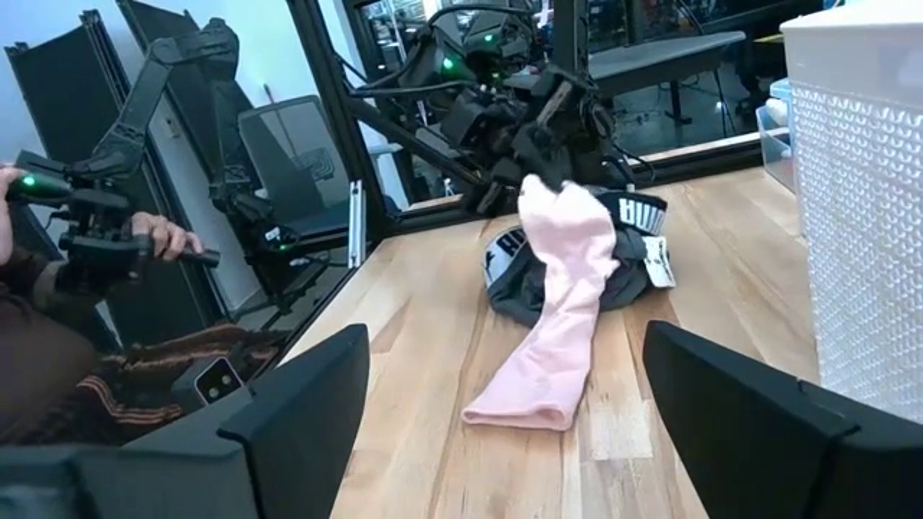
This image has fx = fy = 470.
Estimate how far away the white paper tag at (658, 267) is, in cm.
44.2
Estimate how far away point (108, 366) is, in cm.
56.1
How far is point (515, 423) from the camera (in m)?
0.333
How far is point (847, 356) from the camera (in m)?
0.238
